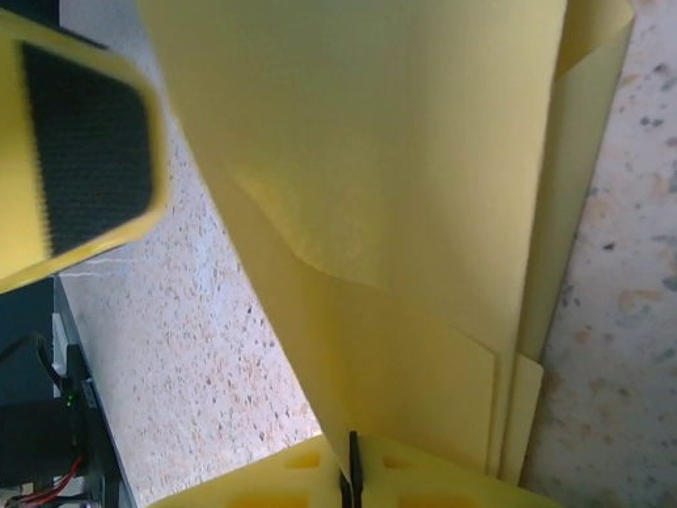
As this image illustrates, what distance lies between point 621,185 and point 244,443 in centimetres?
13.9

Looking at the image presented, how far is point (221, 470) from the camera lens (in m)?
0.182

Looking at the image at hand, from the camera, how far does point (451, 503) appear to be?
67 mm

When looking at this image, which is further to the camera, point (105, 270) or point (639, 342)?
point (105, 270)

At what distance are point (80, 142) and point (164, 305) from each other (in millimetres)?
183

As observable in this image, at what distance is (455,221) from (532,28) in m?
0.029

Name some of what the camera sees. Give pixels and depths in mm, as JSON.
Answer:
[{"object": "layered folds", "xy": [420, 173], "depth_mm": 84}]

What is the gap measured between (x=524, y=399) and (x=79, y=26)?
0.503 meters

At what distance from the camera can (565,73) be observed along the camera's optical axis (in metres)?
0.068

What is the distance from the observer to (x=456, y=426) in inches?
3.24

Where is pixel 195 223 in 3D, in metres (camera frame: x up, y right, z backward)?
(0.012, -0.055, -0.199)

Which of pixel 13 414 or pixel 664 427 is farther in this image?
pixel 13 414

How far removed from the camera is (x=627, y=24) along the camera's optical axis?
63 millimetres

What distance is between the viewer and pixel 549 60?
0.068 m

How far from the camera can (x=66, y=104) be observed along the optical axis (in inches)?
2.61

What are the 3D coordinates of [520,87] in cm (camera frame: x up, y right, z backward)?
(2.3, 2.5, -7.1)

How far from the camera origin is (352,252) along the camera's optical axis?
9.7 cm

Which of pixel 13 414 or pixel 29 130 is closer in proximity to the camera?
pixel 29 130
